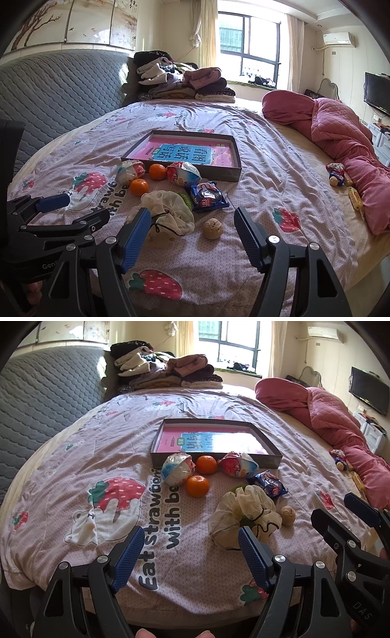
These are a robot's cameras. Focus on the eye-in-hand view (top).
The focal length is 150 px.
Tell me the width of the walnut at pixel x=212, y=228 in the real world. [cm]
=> 3 centimetres wide.
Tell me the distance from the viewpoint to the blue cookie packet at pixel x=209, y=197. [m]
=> Maybe 0.26 metres.
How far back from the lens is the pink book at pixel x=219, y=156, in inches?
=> I'd say 17 inches.
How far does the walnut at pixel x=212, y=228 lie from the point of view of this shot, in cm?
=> Approximately 21 centimetres.
